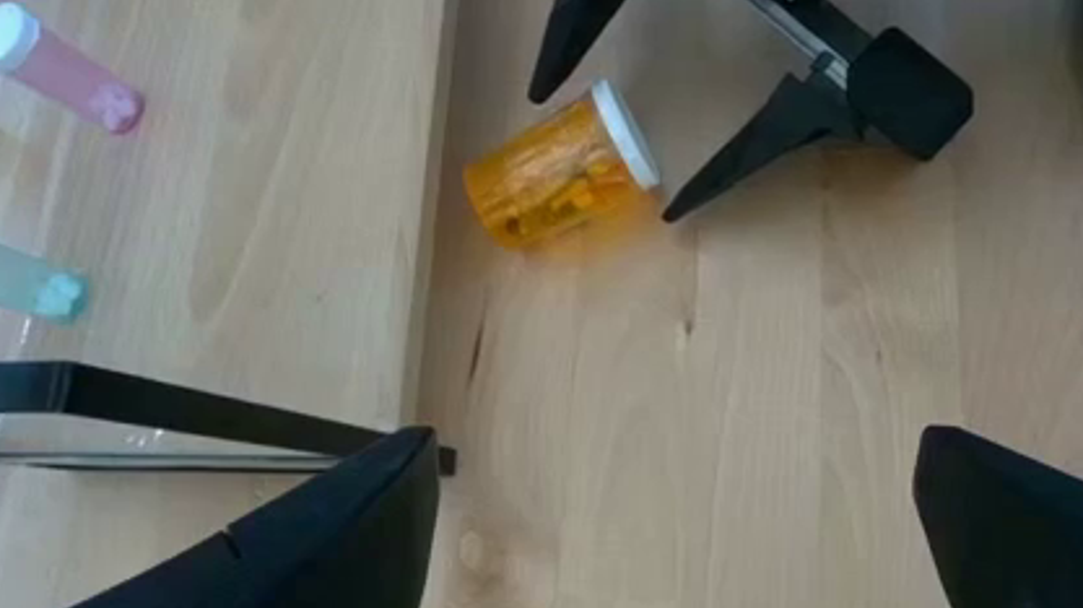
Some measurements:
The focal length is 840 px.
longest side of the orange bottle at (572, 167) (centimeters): 6.8
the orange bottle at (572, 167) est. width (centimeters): 4.0
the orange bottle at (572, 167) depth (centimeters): 31.3
